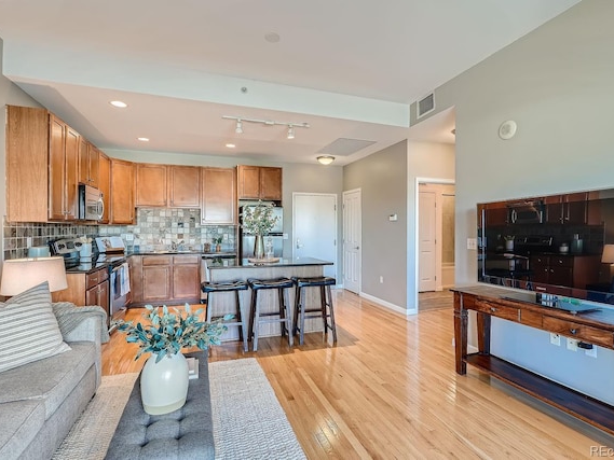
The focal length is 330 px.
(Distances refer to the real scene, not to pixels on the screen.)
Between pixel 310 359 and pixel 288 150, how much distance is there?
11.7ft

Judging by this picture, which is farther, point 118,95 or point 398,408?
point 118,95

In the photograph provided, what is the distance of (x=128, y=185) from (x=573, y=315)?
5.93 m

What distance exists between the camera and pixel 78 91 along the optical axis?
3201 mm

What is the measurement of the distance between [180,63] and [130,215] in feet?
10.5

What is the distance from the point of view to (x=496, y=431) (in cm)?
209

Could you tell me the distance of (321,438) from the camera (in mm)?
2026

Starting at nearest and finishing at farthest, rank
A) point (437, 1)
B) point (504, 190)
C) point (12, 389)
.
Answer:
point (12, 389) → point (437, 1) → point (504, 190)

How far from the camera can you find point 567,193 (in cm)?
220

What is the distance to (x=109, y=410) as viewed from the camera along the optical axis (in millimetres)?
2312

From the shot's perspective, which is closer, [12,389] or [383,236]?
[12,389]

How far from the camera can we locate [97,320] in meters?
2.41

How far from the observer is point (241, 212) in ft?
19.6

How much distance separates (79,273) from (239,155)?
11.4 feet

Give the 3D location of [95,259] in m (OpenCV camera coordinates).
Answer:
(-2.90, 0.40, 4.56)

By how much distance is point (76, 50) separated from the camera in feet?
9.89

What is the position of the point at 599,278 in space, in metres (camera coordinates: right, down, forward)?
(1.82, 0.30, 2.00)

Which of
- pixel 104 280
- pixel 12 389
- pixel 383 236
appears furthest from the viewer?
pixel 383 236

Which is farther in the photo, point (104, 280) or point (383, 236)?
point (383, 236)

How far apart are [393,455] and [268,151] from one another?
4.83 metres

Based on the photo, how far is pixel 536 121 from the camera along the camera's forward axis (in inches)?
104

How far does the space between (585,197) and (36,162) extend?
4.40 meters

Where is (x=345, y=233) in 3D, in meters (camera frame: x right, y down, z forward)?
(0.82, 0.07, 6.86)
